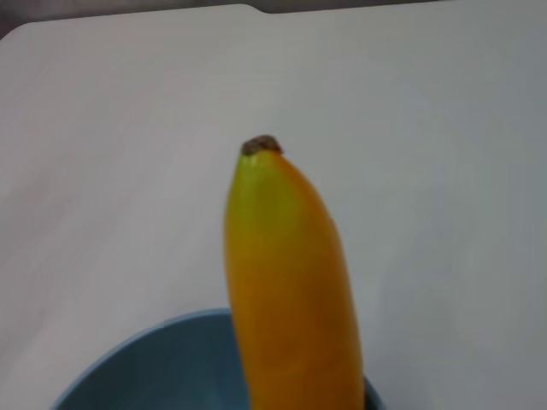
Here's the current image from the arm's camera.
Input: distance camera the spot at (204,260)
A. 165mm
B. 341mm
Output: B.
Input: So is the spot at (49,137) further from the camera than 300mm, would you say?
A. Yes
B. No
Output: A.
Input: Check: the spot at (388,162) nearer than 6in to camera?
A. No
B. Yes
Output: A.
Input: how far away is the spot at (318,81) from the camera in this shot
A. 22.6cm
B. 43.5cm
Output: B.
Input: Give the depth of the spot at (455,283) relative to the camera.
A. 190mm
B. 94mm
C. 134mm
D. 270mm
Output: D.
